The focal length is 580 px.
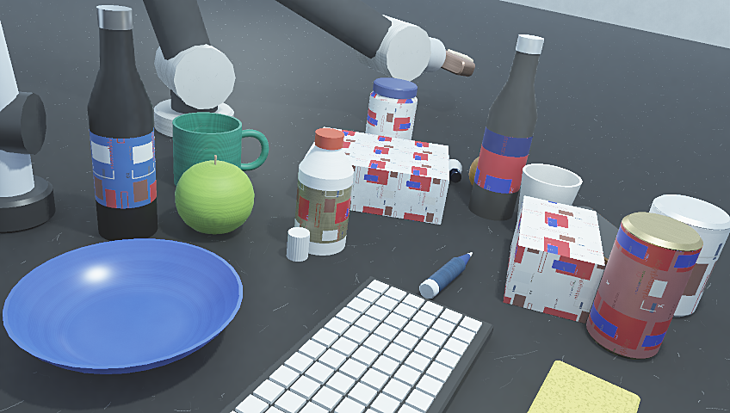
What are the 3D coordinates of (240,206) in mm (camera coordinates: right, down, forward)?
(-132, 0, 616)

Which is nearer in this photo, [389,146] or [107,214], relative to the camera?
[107,214]

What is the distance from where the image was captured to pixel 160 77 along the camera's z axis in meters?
0.907

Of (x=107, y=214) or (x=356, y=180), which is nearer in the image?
(x=107, y=214)

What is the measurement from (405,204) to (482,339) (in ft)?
0.829

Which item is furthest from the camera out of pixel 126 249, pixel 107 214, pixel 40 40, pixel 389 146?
pixel 40 40

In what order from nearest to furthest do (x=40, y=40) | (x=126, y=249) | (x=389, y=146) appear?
(x=126, y=249) → (x=389, y=146) → (x=40, y=40)

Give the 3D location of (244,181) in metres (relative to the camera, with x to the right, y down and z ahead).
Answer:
(-0.129, -0.026, 0.626)

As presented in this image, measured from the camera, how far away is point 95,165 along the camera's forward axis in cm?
57.7

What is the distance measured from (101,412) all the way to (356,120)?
2.510 ft

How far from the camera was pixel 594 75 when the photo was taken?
1785 mm

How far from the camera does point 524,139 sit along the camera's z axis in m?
0.718

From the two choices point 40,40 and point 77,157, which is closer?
point 77,157

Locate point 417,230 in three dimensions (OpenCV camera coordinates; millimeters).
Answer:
(64, 29, 712)

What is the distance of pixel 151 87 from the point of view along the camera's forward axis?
1.120 metres

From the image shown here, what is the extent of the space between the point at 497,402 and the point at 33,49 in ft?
4.131

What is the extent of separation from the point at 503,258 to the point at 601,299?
0.152m

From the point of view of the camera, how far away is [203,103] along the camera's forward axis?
87.8cm

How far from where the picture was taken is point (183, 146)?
0.707 meters

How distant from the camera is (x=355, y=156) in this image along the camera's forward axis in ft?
2.425

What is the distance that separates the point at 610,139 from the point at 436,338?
2.742ft

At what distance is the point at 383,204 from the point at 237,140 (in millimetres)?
200

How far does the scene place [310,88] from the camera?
125.2cm
